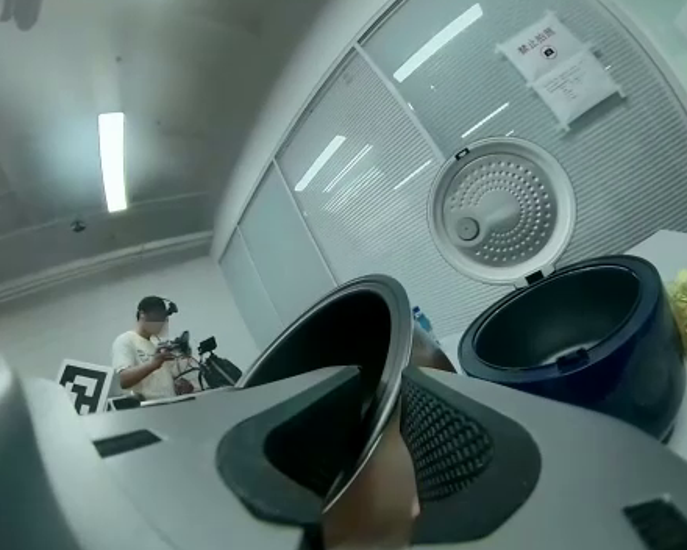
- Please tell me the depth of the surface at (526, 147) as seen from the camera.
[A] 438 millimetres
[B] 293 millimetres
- B
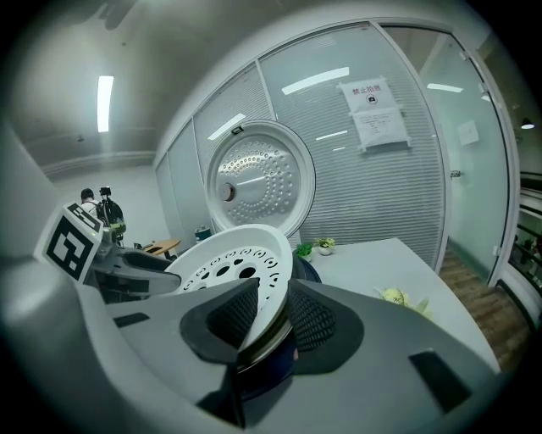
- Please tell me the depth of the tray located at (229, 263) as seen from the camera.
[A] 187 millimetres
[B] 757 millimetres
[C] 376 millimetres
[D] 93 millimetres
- A
